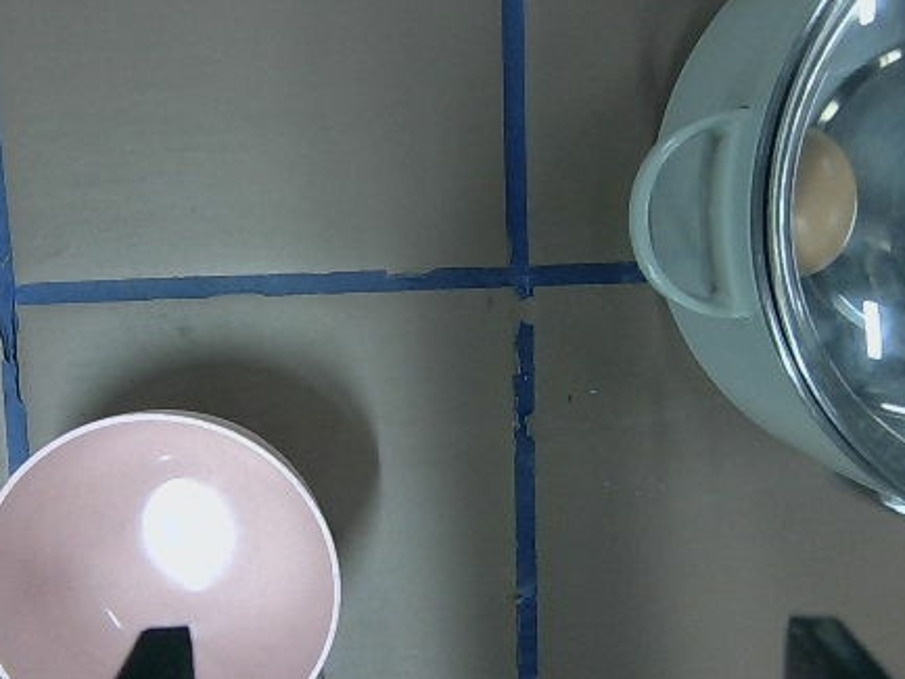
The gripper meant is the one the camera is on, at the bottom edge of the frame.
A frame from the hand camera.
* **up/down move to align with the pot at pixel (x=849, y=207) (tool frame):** 6.8 cm up.
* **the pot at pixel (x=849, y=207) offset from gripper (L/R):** 16.1 cm to the right.
